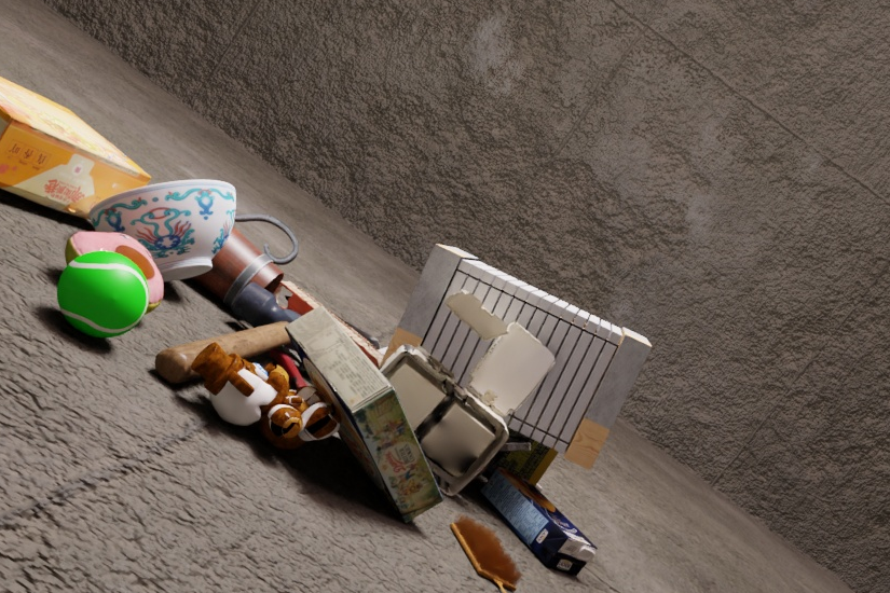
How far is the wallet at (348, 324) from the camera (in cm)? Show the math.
Edges: (282, 296), (378, 340)
True span: about 13.4 cm
Span in the image = sqrt((378 - 282)^2 + (340 - 296)^2) = 106 px
Focal length: about 990 px
Depth = focal length * true span / span in the image = 990 * 13.4 / 106 = 125.2 cm
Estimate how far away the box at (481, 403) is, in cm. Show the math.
Edges: (553, 354), (435, 477)
True span: about 17.3 cm
Span in the image = sqrt((553 - 435)^2 + (477 - 354)^2) = 170 px
Depth = focal length * true span / span in the image = 990 * 17.3 / 170 = 100.7 cm
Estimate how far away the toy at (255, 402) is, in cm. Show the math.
Edges: (192, 363), (335, 435)
True span: about 12.6 cm
Span in the image = sqrt((335 - 192)^2 + (435 - 363)^2) = 160 px
Depth = focal length * true span / span in the image = 990 * 12.6 / 160 = 78.0 cm
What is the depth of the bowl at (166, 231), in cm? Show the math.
Edges: (88, 218), (235, 218)
True span: about 14.8 cm
Span in the image = 235 - 88 = 147 px
Depth = focal length * true span / span in the image = 990 * 14.8 / 147 = 99.7 cm
